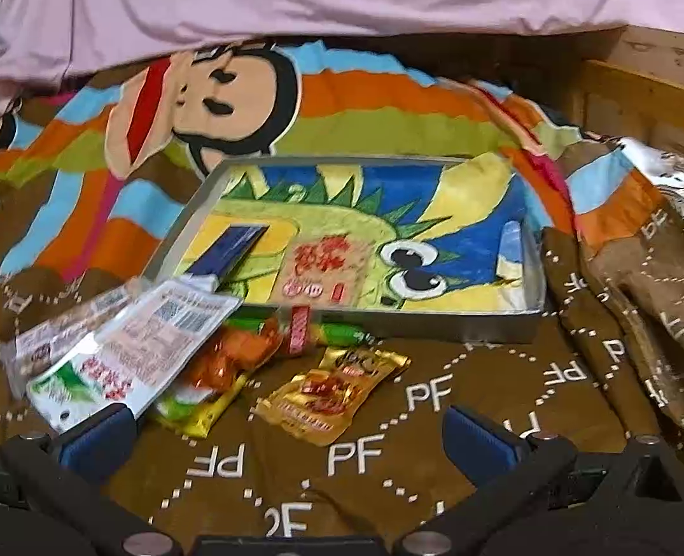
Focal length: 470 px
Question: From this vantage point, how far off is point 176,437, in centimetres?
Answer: 28 centimetres

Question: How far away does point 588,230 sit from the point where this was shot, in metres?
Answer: 0.45 metres

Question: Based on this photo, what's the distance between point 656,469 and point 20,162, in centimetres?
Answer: 77 centimetres

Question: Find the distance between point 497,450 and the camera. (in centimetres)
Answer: 10 centimetres

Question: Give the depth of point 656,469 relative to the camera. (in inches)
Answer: 3 inches

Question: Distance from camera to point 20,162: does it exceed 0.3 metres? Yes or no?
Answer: yes

